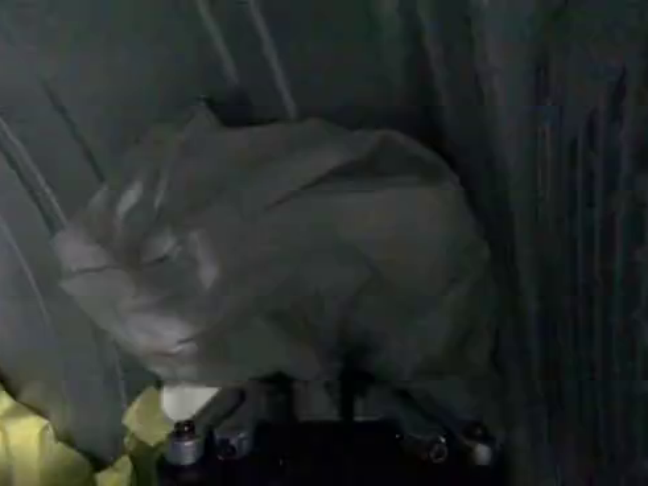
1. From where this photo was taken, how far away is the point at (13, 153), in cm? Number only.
20
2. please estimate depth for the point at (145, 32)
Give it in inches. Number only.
7
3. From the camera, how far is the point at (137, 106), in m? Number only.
0.18
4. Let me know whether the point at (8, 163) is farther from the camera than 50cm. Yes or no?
no
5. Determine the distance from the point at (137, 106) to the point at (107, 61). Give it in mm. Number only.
21
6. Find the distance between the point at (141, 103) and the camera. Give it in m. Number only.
0.18
